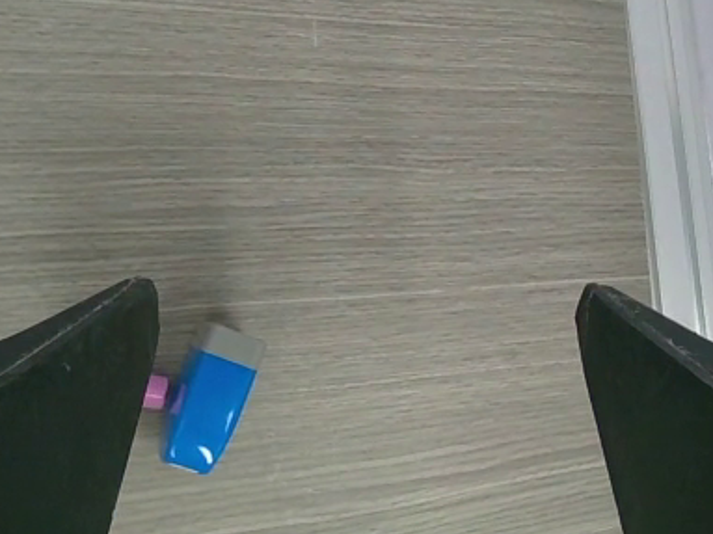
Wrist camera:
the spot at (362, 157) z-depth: 32.9 cm
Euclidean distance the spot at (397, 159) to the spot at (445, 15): 7.8 cm
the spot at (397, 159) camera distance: 33.4 cm
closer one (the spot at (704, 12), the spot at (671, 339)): the spot at (671, 339)
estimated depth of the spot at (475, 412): 33.9 cm
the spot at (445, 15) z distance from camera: 34.8 cm
